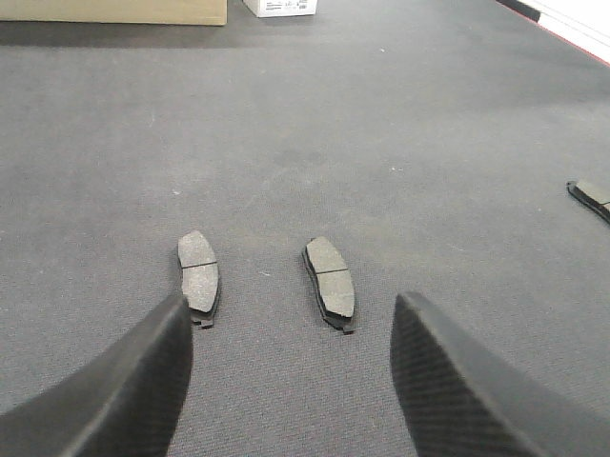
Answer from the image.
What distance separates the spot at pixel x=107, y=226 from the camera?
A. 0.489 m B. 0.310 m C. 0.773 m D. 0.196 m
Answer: A
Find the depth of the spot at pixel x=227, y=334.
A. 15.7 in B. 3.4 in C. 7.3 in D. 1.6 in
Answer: A
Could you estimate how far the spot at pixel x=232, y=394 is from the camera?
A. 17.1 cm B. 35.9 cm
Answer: B
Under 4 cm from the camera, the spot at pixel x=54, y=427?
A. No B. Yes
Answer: A
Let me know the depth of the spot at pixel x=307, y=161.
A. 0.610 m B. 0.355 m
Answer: A
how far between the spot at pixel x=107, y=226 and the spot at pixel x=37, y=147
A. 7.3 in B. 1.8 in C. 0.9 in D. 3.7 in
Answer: A
